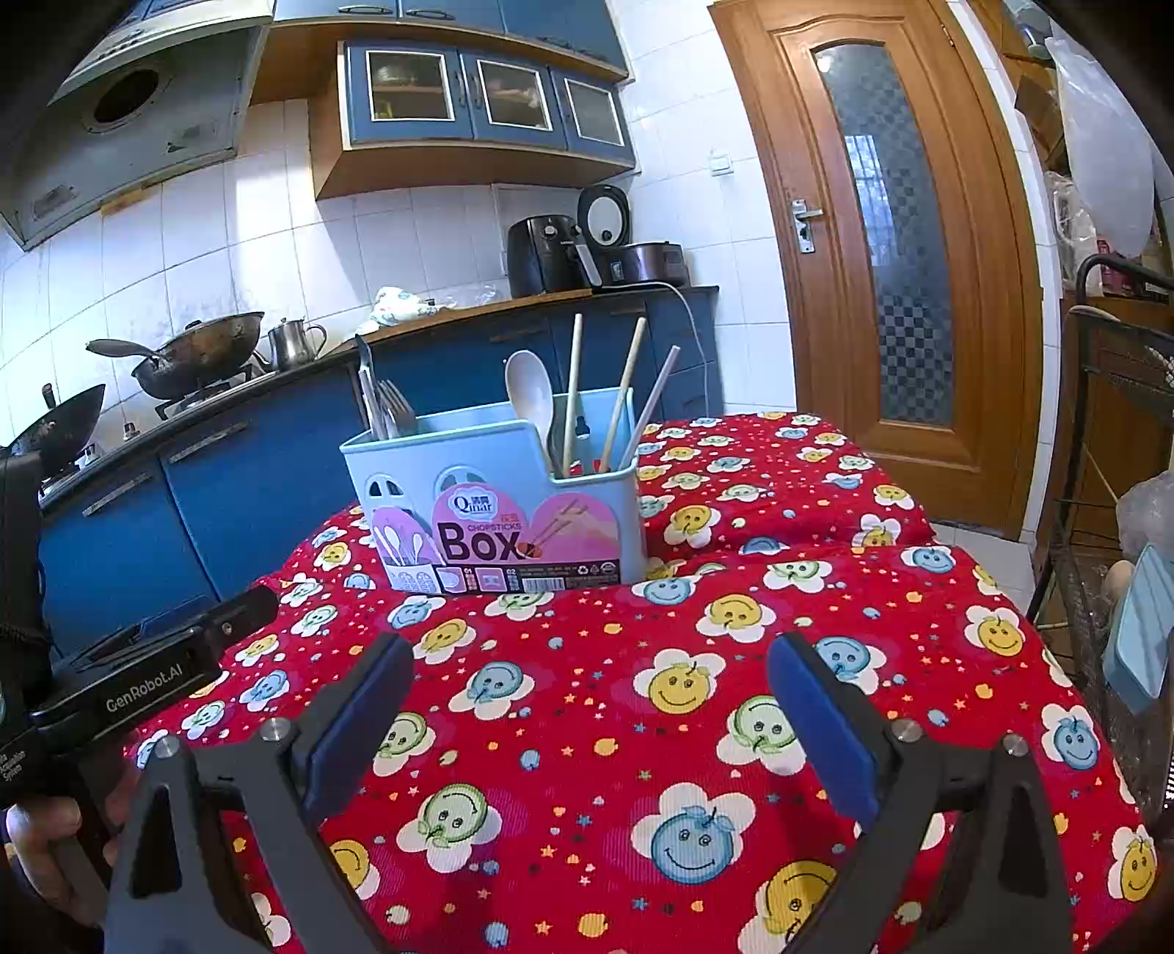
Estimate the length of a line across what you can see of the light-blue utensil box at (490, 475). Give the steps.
True size ≈ 12.7 cm
Opposite edges: (481, 406), (506, 592)
Size in the image = sqrt((506 - 481)^2 + (592 - 406)^2) = 188 px
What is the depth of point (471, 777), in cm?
15.1
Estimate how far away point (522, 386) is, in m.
0.278
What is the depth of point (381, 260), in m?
1.092
